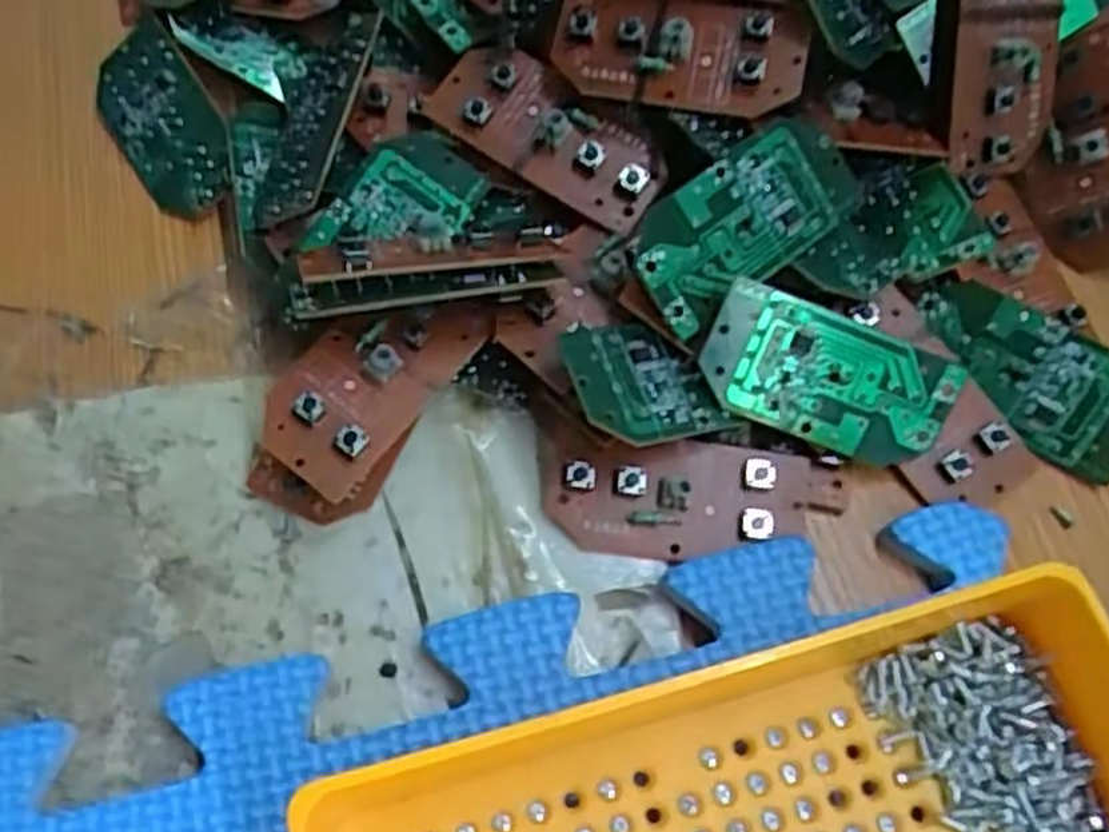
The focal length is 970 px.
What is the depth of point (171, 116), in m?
0.267
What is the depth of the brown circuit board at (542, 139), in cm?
24.3
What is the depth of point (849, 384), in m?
0.223
